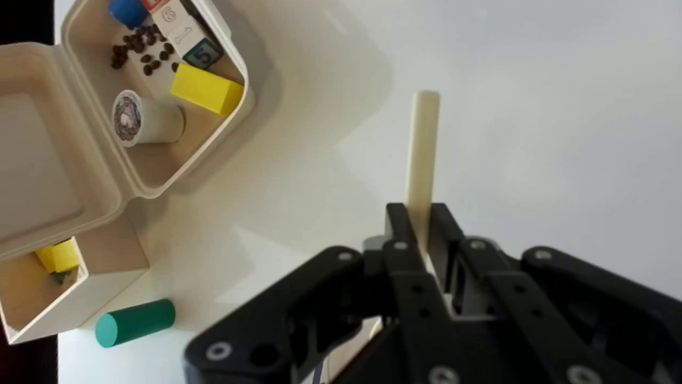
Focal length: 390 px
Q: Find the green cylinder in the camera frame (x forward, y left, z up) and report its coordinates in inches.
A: 13.1, 7.1, -4.3
